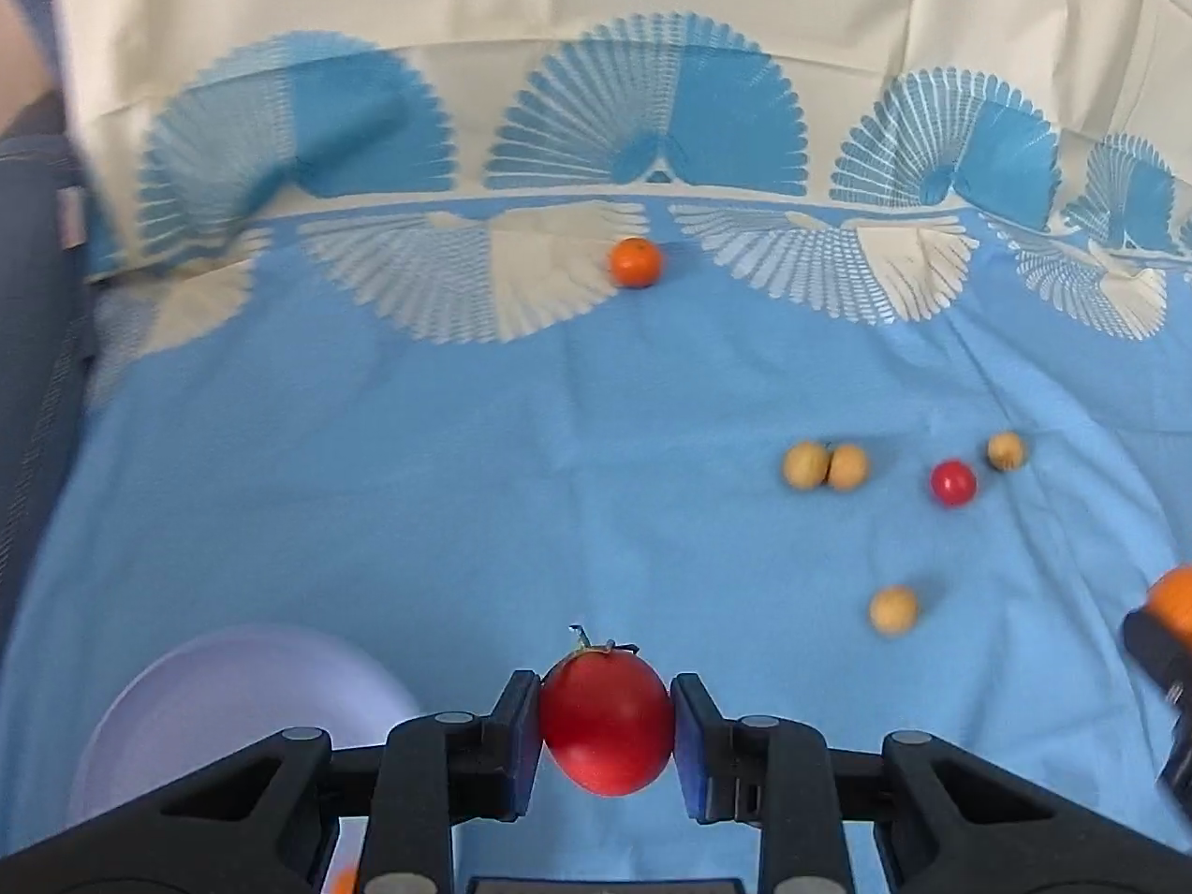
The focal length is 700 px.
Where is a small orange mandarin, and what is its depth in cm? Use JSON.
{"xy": [635, 263], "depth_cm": 45.6}
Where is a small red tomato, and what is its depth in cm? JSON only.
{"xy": [953, 483], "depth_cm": 37.7}
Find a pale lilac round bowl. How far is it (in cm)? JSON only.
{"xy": [246, 720], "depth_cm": 28.7}
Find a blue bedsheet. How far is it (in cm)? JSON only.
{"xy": [462, 495], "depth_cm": 37.2}
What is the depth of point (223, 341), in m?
0.41
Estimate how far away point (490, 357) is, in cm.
42.6
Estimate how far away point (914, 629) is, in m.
0.34
